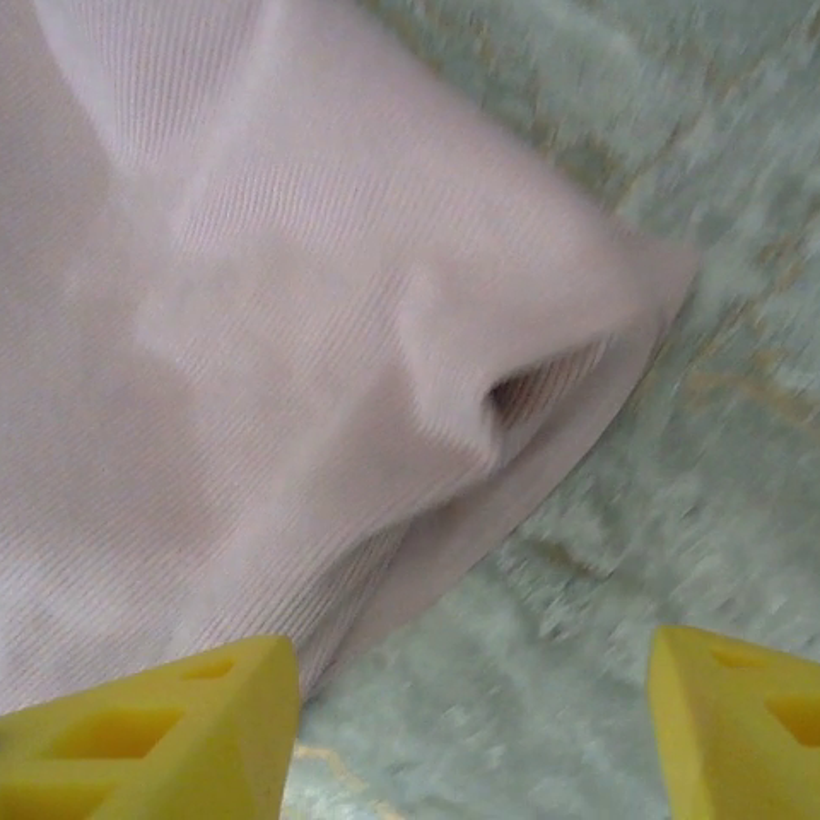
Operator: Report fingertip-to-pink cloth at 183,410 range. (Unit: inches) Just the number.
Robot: 4.2
